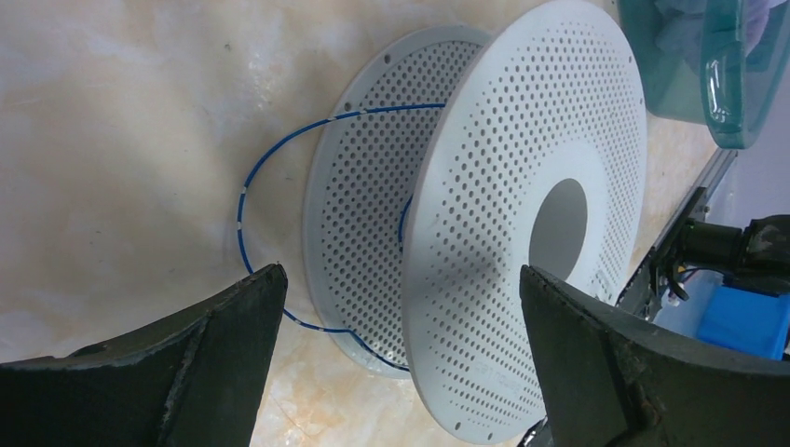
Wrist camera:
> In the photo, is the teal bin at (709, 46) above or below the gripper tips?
above
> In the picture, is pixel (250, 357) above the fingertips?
no
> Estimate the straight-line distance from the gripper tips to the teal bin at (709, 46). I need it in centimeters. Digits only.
27.8
